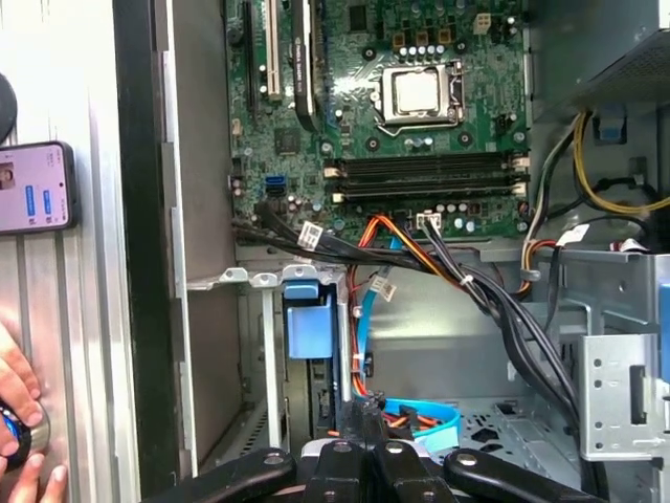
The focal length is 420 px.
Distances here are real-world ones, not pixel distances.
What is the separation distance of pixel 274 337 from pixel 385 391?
7.39 inches

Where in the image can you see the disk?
(311, 318)

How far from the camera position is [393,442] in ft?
0.383

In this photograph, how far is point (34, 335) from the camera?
15.40 inches

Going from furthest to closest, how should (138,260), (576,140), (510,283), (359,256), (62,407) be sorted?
(62,407) → (510,283) → (576,140) → (359,256) → (138,260)

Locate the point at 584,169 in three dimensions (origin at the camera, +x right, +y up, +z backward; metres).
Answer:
(0.209, 0.073, -0.343)

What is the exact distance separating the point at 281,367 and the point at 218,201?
15.8 centimetres

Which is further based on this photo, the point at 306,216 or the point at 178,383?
the point at 306,216

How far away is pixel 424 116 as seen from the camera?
0.337 m

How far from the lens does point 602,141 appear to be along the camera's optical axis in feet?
1.121

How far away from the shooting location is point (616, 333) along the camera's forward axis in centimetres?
22.8

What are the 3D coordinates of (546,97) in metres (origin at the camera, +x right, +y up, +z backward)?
(0.164, 0.123, -0.319)

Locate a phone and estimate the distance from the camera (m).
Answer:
[34,189], 0.372 m

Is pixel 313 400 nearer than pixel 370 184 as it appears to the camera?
Yes

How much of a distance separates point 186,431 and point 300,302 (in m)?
0.086

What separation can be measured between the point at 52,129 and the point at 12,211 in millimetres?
84

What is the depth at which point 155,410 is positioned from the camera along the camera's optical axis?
0.657ft

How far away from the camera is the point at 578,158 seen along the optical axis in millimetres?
312

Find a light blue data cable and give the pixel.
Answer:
(363, 323)

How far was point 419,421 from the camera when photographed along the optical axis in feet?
0.723
